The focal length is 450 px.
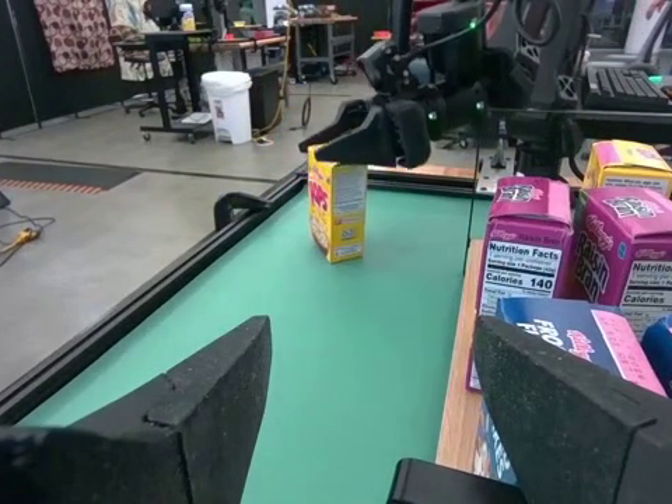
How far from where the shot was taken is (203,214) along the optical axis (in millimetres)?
2365

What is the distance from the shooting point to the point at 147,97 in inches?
164.74

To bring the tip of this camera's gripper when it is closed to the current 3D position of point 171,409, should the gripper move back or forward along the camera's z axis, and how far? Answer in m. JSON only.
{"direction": "back", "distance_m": 0.047}

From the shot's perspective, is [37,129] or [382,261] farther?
[37,129]

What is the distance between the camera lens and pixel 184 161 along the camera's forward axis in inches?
122.16

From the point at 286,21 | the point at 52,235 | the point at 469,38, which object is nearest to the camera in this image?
the point at 469,38

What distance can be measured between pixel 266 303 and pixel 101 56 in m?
4.384

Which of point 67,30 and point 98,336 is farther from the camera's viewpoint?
point 67,30

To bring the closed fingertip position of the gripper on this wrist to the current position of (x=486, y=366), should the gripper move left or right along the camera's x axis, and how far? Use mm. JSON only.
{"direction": "right", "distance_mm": 23}

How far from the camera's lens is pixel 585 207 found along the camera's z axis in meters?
0.251

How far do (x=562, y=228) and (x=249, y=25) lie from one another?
402.9cm

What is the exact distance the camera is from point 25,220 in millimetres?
2383

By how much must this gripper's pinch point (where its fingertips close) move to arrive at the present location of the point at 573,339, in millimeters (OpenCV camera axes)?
(68, 8, 37)

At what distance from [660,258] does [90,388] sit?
1.306 ft

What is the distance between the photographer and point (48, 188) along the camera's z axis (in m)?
2.771

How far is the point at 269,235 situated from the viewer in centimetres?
59.4

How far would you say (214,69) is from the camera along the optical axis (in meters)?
3.541

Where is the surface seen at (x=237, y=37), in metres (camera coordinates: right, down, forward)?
(-0.754, -1.640, 3.453)

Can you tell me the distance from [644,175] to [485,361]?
24.8 cm

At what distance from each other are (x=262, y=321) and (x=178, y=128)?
3650 mm

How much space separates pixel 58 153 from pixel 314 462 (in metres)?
3.794

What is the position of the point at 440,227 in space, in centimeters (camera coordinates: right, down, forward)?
(13.7, -3.2, 59.7)

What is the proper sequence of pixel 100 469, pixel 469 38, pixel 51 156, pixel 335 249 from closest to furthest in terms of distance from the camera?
pixel 100 469 → pixel 469 38 → pixel 335 249 → pixel 51 156

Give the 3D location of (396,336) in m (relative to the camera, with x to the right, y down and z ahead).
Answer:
(0.055, 0.077, 0.411)

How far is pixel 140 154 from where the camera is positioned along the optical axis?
3255 mm

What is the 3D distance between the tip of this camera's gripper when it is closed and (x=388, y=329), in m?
0.317
